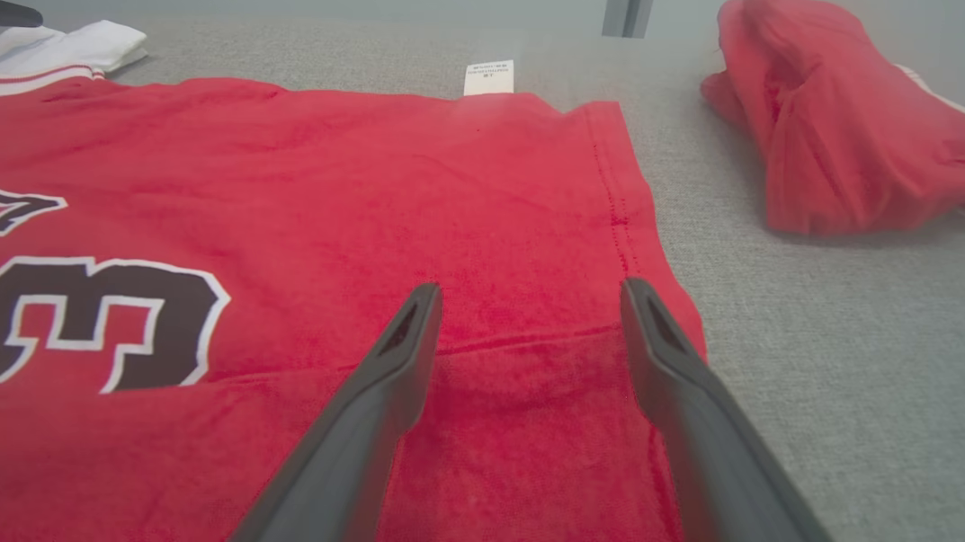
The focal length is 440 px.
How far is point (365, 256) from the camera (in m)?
0.148
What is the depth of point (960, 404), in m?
0.140
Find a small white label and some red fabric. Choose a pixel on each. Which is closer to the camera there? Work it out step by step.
Small white label: pixel (486, 75), depth ~ 23.0 cm
Red fabric: pixel (335, 197), depth ~ 16.7 cm
Depths: 16.7 < 23.0
Closer: red fabric
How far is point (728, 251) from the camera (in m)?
0.174
